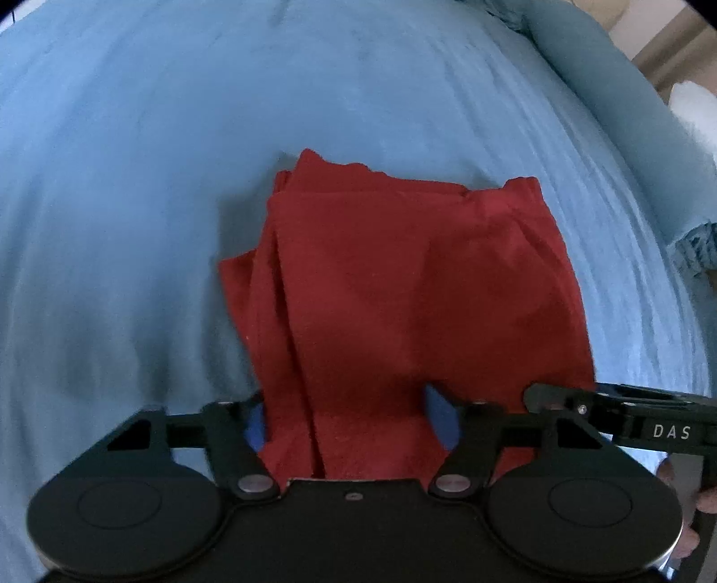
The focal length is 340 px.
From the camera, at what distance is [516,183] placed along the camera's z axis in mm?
234

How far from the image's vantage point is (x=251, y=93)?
196 mm

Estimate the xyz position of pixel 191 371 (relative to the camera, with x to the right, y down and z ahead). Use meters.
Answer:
(-0.072, 0.026, 0.132)

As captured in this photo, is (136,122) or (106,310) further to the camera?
(136,122)

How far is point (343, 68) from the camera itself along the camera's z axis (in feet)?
0.79

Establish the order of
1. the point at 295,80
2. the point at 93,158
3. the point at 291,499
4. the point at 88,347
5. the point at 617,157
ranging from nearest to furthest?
the point at 291,499
the point at 88,347
the point at 93,158
the point at 295,80
the point at 617,157

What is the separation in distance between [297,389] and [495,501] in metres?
0.10

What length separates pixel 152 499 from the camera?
0.05 m

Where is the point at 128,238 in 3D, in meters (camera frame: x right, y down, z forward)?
(-0.115, -0.038, 0.138)

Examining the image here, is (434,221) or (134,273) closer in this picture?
(134,273)

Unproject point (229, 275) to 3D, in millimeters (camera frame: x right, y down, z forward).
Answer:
(-60, -18, 152)

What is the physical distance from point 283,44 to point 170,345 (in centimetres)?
28.5

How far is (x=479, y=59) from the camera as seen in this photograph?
37.5cm

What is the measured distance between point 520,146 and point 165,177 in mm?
340

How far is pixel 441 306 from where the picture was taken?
0.553 ft

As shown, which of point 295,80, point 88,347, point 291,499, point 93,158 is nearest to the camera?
point 291,499

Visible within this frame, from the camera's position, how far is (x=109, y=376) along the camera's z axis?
0.12 m

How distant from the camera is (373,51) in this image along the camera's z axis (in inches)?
10.79

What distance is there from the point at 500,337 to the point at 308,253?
11.1 centimetres

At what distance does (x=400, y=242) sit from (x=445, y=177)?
0.09 metres

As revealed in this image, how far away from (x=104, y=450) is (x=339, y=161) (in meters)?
0.20

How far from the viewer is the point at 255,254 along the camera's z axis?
0.16 meters

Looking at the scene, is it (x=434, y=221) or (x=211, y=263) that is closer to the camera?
(x=211, y=263)
